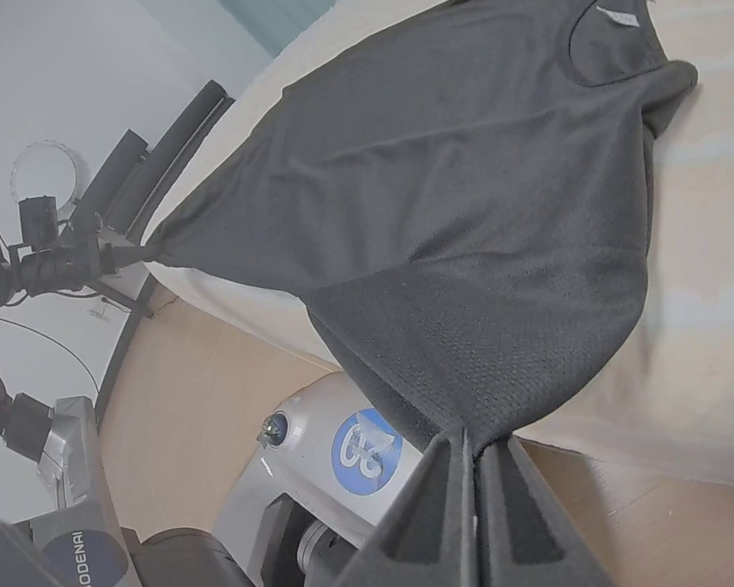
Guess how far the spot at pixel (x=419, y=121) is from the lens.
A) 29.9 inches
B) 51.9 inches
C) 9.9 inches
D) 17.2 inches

C)

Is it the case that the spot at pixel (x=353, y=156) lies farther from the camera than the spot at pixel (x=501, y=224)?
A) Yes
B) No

A)

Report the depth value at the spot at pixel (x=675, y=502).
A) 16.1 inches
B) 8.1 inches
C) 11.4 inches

C)

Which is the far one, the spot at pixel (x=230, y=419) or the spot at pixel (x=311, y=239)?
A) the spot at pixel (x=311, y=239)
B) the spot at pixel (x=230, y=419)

B)

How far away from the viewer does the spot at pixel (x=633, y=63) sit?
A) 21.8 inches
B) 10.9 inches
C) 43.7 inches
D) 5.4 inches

D)

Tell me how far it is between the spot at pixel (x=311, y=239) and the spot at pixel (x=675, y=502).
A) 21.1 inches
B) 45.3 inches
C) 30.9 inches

A)

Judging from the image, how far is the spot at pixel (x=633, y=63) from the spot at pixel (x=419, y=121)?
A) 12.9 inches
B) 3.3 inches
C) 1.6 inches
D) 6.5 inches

D)

